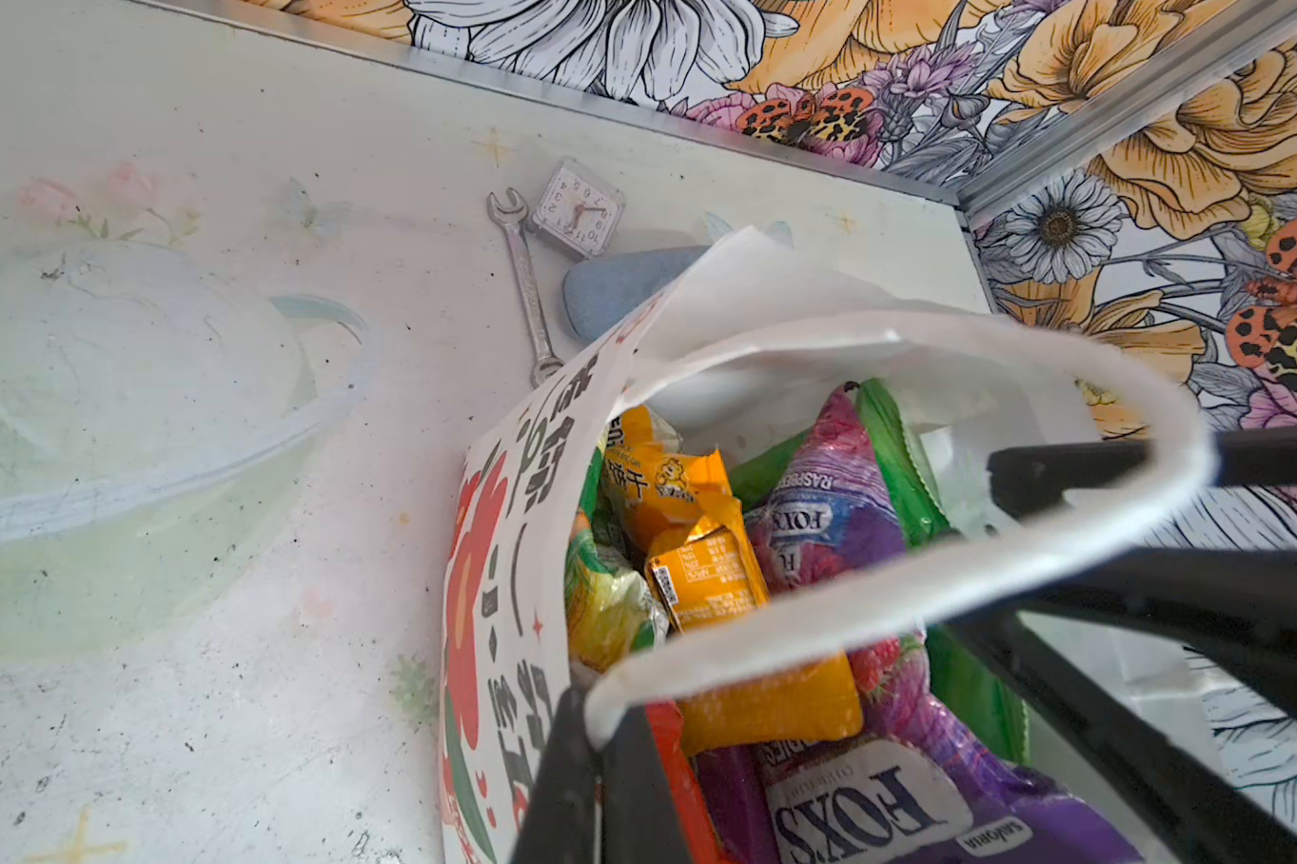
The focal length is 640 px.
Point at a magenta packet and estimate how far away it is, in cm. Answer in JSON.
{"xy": [906, 814], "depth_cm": 19.5}
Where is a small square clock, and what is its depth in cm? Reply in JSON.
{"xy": [577, 216], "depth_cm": 47.0}
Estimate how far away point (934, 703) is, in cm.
19.5
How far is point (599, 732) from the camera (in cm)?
8.2
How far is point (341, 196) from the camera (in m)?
0.416
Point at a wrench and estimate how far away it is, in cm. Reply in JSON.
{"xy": [506, 207], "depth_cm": 46.5}
